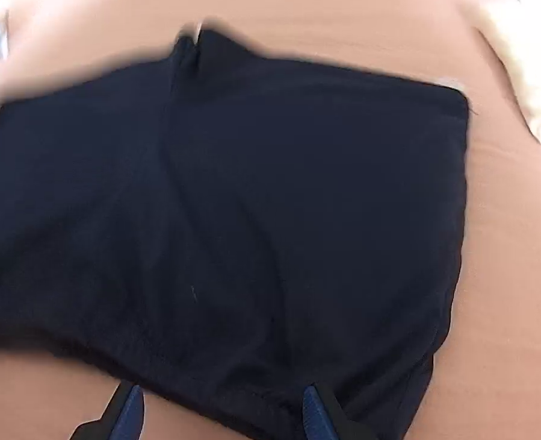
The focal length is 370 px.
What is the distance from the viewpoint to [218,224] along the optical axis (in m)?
0.160

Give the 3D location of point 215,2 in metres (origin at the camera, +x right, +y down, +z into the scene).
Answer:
(-0.053, -0.250, 0.368)

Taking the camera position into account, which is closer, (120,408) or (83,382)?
(120,408)

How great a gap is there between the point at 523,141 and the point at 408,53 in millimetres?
117

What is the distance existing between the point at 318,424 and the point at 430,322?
68 millimetres

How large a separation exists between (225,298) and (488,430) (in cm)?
11.9

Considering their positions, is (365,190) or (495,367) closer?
(495,367)

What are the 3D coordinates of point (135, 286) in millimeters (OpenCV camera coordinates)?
(-57, 27, 148)

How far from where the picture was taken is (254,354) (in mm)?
128

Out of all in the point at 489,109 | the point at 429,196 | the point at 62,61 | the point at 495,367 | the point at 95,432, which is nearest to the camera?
the point at 95,432

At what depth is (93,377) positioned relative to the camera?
12.9cm

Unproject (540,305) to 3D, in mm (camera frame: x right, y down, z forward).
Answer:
(129, 32, 139)

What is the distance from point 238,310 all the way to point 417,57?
0.254m

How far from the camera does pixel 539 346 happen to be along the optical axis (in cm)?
12.8

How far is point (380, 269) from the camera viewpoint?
14.2 cm

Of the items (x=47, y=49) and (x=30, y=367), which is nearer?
(x=30, y=367)

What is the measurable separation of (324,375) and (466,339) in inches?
2.56

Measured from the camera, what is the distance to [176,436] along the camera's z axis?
4.49 inches

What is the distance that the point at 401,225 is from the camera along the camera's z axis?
0.503 ft

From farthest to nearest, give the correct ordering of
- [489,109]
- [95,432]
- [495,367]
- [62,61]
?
[62,61] > [489,109] > [495,367] > [95,432]

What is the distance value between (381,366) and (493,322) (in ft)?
0.199

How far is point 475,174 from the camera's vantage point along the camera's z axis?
0.188m

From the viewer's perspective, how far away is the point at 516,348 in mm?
129
